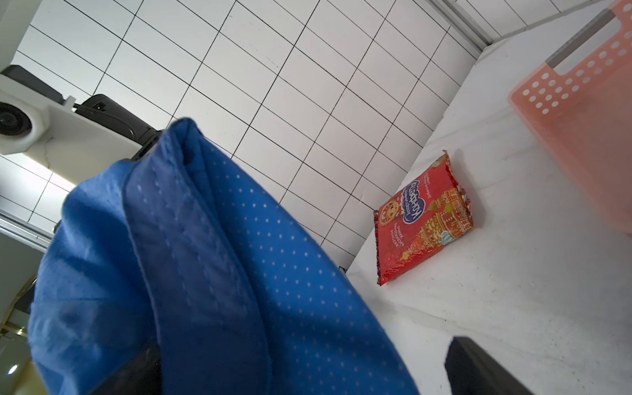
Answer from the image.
Guess how far the spot at pixel (x=332, y=187) is from the lens. [millimetres] Roughly is fine. Format: JSON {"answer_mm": 794}
How much more remote from the camera is the spot at pixel (x=454, y=65) than the spot at pixel (x=601, y=32), in millimetres? Roughly is fine. Format: JSON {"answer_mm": 369}
Which is closer to the camera if you compare the spot at pixel (x=383, y=124) and the spot at pixel (x=530, y=113)? Format: JSON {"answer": "spot at pixel (x=530, y=113)"}
Is the spot at pixel (x=437, y=89) more than 400 millimeters from where the picture was taken? Format: JSON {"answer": true}
Tell me the distance between the spot at pixel (x=332, y=187) and the spot at pixel (x=499, y=382). [millimetres] Roughly is fine. Format: JSON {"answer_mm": 722}
